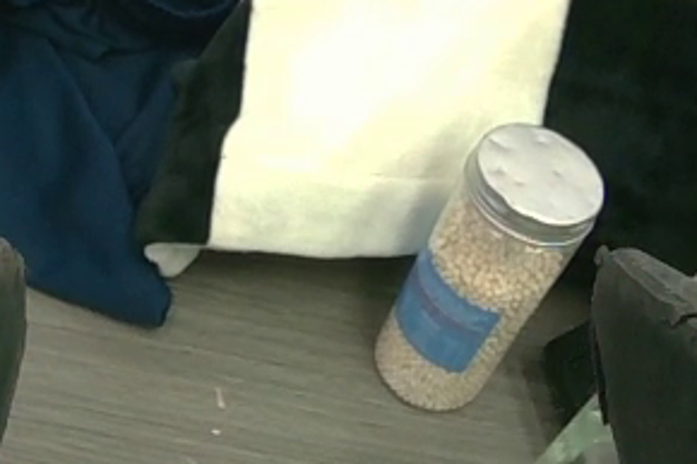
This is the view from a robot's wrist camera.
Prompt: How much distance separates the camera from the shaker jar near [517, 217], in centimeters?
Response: Roughly 41.7 centimeters from the viewpoint.

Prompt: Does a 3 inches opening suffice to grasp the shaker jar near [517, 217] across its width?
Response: yes

